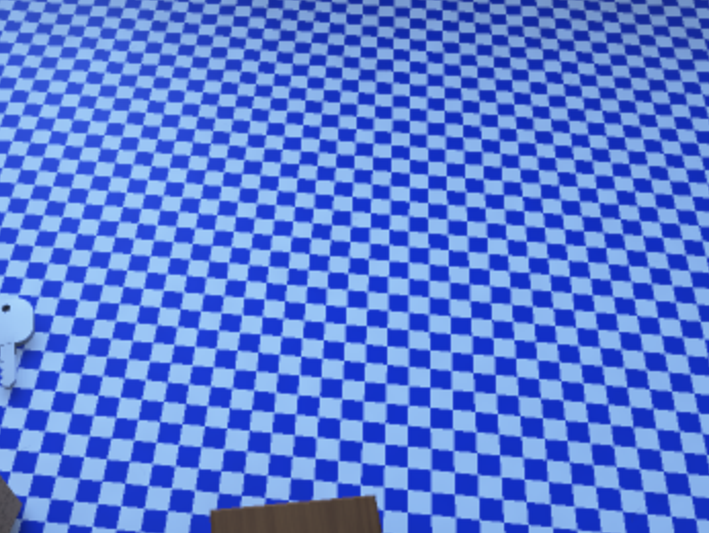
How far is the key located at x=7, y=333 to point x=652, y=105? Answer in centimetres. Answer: about 34.9 cm
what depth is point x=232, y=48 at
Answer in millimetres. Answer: about 445 mm
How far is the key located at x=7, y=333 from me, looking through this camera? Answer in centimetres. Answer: about 32.0 cm
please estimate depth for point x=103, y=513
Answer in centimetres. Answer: about 28.4 cm
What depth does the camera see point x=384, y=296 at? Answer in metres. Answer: about 0.358 m
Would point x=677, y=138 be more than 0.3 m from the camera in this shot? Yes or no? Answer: yes
